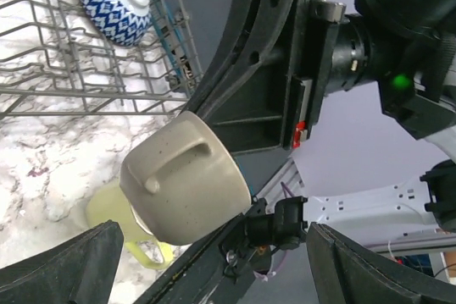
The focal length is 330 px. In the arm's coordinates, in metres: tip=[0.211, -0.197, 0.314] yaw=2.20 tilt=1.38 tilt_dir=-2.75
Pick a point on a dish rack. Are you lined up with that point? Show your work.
Dish rack: pixel (32, 57)
Going straight down, the gripper lands at: (171, 240)
Gap right in the image ≈ -0.020 m
Gap up in the image ≈ 0.268 m
Image right, in the arm's axes = (cos(yaw), sin(yaw)) = (cos(2.20), sin(2.20)) = (-0.589, 0.808)
Image up, in the arm's axes = (-sin(yaw), cos(yaw)) = (-0.808, -0.589)
Move = gap right × image right + gap up × image up = -0.020 × (-0.589, 0.808) + 0.268 × (-0.808, -0.589) = (-0.205, -0.174) m
Goal = tip + move = (0.211, -0.197) + (-0.205, -0.174) = (0.006, -0.371) m
Distance to move = √((-0.205)² + (-0.174)²) = 0.269 m
Lined up (within 0.02 m)? 0.269 ≥ 0.02, so no
